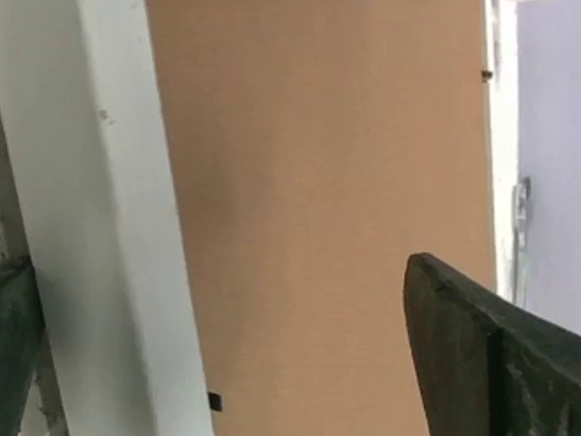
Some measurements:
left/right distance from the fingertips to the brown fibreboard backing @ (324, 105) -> 3.2 cm to the right
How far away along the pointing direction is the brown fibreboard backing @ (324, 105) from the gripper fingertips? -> 8.6 cm
